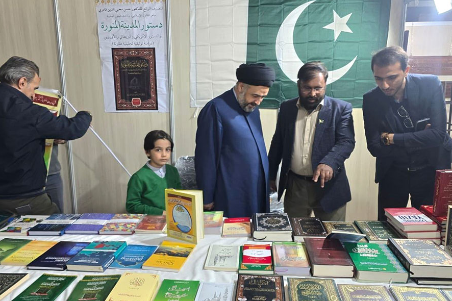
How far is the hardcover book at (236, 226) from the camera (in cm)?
153.6
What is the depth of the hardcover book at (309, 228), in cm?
147.9
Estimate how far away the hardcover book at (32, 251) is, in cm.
131.6
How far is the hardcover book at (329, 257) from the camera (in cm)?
116.8
